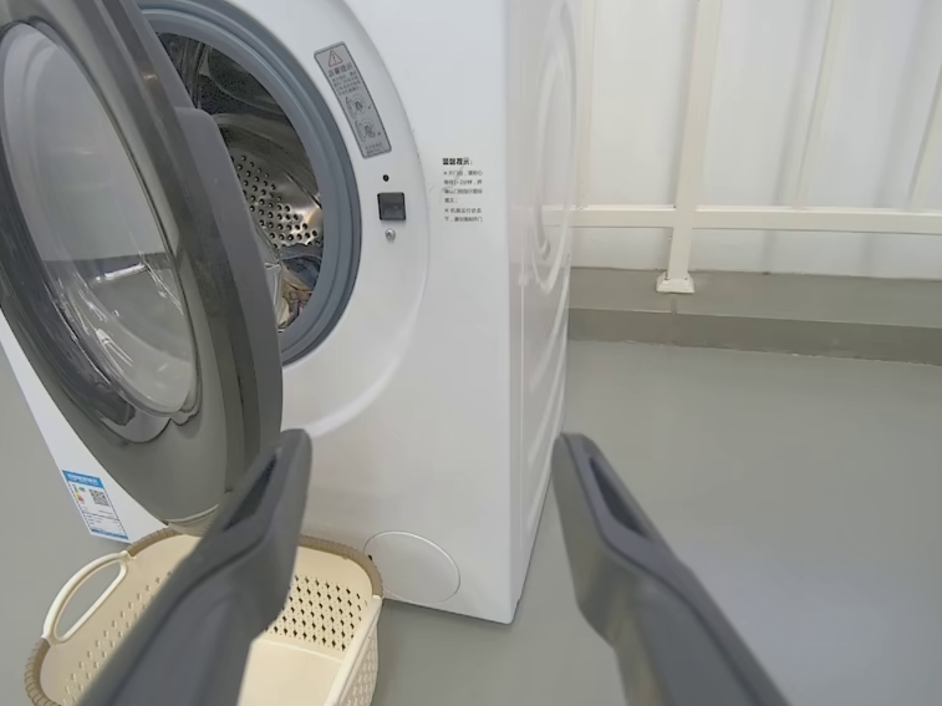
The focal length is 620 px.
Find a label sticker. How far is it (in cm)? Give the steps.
Position in the image: (332, 59)
Edges: (328, 47), (380, 154)
Size in pixels = √((380 − 328)² + (154 − 47)²) = 119 px
True size ≈ 8.0 cm
Distance from the camera = focal length × true size ÷ size in pixels = 620 × 8.0 ÷ 119 = 41.7 cm
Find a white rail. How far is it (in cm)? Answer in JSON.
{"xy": [907, 217], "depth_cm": 106.0}
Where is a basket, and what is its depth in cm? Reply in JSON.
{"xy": [316, 650], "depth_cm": 62.6}
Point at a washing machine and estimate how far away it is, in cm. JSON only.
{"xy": [244, 121], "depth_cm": 50.3}
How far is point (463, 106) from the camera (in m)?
0.40
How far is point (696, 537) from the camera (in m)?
0.74
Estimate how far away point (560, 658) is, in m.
0.60
